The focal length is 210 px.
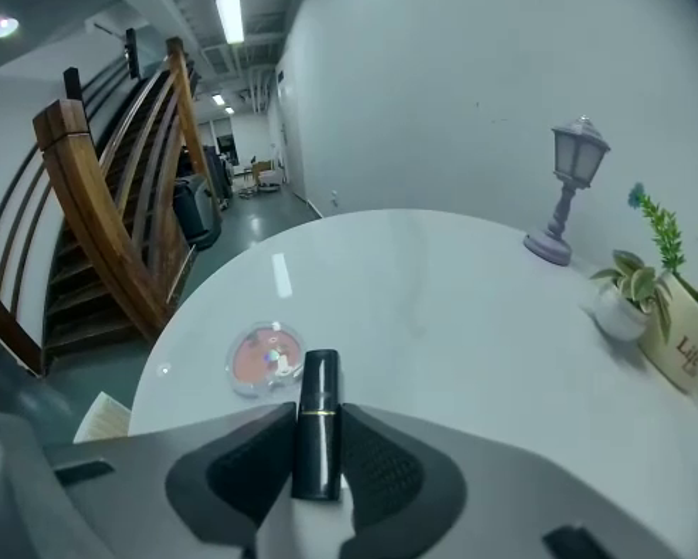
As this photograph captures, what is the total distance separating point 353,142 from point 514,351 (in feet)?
4.161

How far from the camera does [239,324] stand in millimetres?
157

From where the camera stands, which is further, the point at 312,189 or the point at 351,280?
the point at 312,189

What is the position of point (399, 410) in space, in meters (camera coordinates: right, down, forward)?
(0.030, 0.072, 0.107)

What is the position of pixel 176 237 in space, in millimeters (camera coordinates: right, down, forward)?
(-1411, -383, 1449)

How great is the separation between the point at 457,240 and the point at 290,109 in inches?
120.01

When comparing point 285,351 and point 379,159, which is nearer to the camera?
point 285,351

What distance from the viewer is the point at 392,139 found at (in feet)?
2.596

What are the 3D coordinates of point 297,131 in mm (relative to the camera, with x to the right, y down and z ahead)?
(-562, -1766, 2254)

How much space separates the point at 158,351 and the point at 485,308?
0.281m

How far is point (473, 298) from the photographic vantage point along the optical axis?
0.184 m

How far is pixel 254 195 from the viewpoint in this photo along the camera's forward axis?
141.84 inches

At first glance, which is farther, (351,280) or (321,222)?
(321,222)

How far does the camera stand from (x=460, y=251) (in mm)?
252

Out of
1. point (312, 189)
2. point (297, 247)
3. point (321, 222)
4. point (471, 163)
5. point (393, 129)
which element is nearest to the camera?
point (297, 247)

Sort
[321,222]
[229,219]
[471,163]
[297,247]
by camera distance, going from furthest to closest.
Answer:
[229,219] → [471,163] → [321,222] → [297,247]

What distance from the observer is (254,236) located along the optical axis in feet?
6.955

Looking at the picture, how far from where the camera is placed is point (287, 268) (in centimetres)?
22.1

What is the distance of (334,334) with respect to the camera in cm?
15.0

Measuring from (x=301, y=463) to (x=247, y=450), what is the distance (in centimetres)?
4.4

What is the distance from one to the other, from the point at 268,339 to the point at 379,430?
0.098 m

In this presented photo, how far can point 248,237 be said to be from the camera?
208.8 centimetres

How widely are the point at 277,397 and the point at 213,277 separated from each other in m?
0.168
